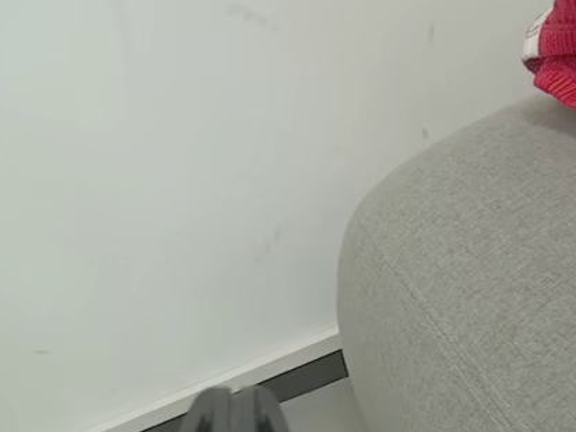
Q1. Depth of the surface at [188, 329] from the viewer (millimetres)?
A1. approximately 776 mm

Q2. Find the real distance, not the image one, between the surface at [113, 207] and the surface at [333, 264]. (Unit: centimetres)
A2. approximately 24.9 cm

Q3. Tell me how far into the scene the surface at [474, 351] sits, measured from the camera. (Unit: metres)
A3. approximately 0.311 m

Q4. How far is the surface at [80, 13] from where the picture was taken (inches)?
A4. approximately 25.4 in

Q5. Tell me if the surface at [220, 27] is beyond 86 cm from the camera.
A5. no

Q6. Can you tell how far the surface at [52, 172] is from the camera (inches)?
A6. approximately 27.0 in

